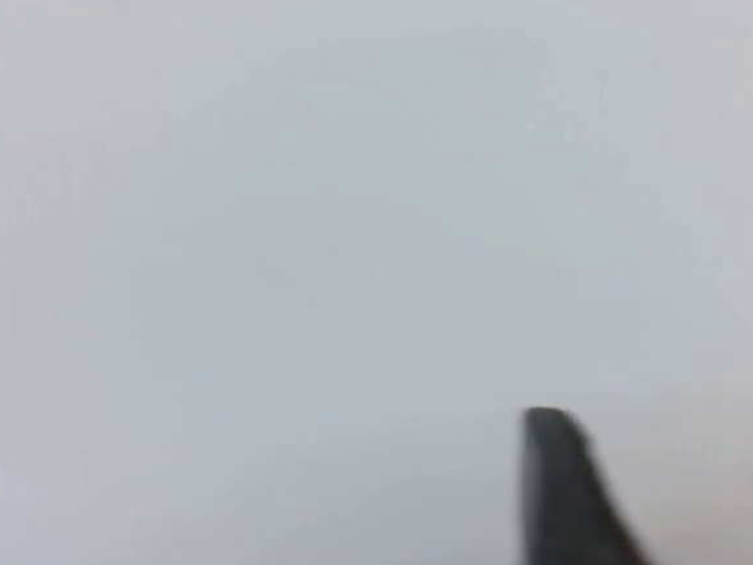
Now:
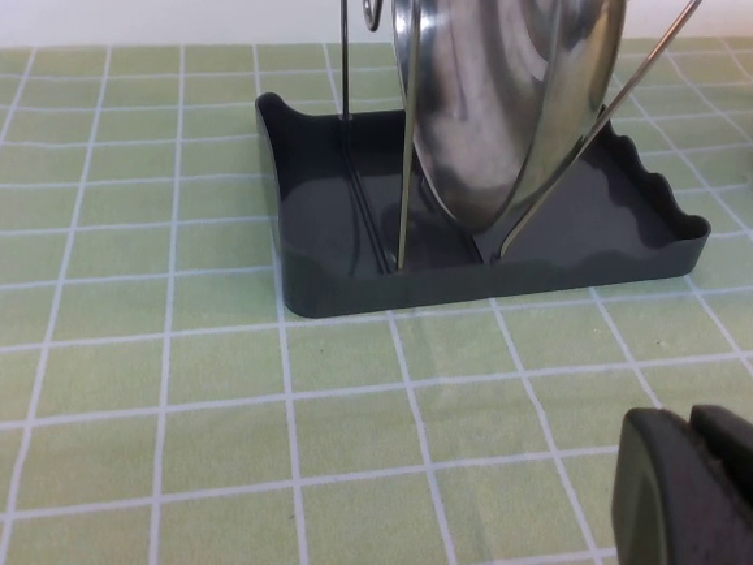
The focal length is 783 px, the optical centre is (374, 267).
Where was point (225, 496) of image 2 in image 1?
out of view
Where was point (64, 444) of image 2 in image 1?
out of view
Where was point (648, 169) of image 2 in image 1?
out of view
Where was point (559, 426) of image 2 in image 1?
out of view
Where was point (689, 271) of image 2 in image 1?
out of view
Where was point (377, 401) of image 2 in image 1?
out of view
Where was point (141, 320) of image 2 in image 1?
out of view
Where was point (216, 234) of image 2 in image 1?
out of view
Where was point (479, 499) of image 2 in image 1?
out of view
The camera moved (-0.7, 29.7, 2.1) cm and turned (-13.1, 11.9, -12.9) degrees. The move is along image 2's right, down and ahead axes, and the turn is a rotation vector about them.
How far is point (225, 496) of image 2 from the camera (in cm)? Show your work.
Same point in image 1: out of view, so can't triangulate
Depth ≈ 29.4 cm
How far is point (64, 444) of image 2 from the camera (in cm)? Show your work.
Same point in image 1: out of view, so can't triangulate
Depth ≈ 31.0 cm
